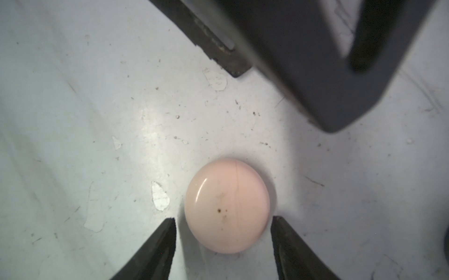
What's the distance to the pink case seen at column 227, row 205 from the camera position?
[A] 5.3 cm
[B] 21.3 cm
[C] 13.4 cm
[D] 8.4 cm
[D] 8.4 cm
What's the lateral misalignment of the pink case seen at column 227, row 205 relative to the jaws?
0.4 cm to the right
